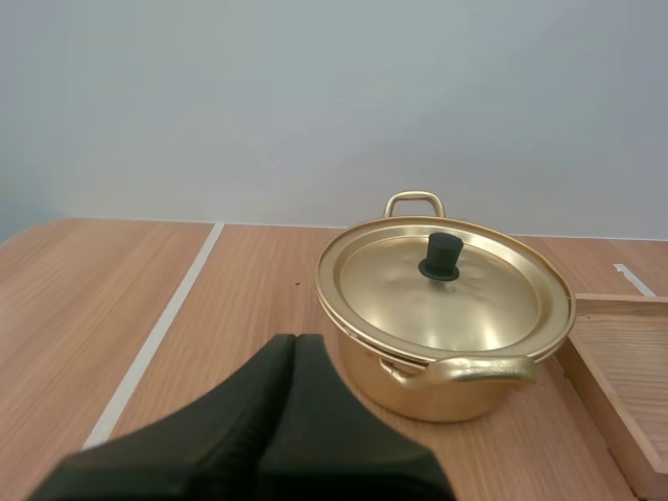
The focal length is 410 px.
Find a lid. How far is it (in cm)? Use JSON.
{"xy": [425, 289], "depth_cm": 25.6}
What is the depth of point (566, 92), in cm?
39.7
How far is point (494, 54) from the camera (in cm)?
38.0
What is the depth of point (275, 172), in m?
0.45
